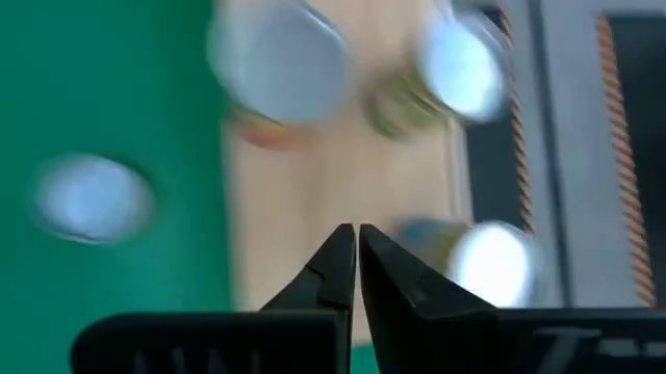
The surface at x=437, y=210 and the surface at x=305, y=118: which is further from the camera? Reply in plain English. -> The surface at x=437, y=210.
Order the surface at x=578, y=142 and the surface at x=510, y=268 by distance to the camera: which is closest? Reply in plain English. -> Closer: the surface at x=510, y=268
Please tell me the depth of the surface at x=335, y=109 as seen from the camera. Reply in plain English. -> Somewhere near 19.2 centimetres.
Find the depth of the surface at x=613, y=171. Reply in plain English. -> I'd say 154.0 centimetres.
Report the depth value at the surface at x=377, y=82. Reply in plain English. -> About 30.2 centimetres.
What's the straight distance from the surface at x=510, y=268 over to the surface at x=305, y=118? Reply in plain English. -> 16.0 centimetres or so.
